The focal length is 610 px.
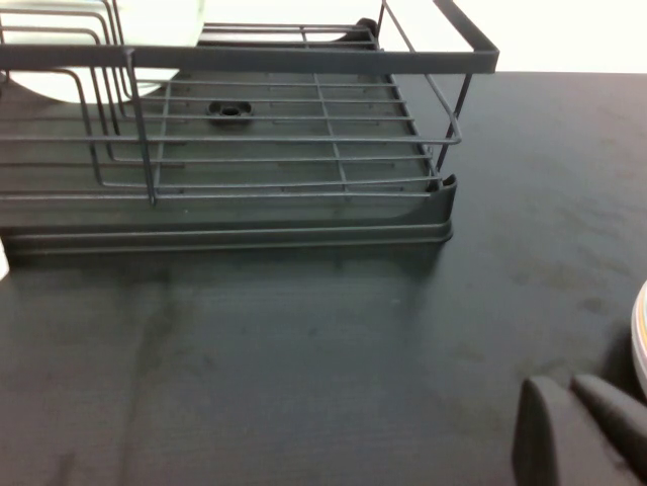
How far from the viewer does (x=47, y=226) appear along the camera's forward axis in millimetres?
371

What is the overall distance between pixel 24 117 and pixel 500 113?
38.4cm

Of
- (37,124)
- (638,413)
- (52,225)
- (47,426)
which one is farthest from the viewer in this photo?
(37,124)

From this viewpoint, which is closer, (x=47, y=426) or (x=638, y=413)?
(x=638, y=413)

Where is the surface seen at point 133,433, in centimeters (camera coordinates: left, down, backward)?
(8.4, 8.0, -27.8)

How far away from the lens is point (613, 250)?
409 millimetres

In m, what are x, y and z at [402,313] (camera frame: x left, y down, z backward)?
(-0.046, 0.032, -0.347)

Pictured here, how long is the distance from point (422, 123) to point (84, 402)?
1.116ft

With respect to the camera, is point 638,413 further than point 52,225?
No

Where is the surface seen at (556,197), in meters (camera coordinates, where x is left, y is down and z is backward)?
(-0.172, -0.043, -0.451)

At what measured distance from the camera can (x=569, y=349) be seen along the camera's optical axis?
338 millimetres

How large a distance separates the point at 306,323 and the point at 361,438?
0.074 m

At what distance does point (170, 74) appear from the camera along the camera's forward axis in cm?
51.2

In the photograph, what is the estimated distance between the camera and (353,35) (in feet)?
2.021

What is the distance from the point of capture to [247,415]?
29.0 centimetres

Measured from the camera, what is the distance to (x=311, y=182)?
0.417 m

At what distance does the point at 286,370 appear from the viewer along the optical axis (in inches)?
12.25

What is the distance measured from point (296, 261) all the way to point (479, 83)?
0.311m

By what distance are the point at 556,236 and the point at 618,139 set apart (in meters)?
0.170

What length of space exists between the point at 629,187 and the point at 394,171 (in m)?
0.186

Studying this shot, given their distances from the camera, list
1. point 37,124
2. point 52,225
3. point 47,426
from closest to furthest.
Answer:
point 47,426 < point 52,225 < point 37,124

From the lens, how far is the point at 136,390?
0.968ft

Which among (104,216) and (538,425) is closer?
(538,425)
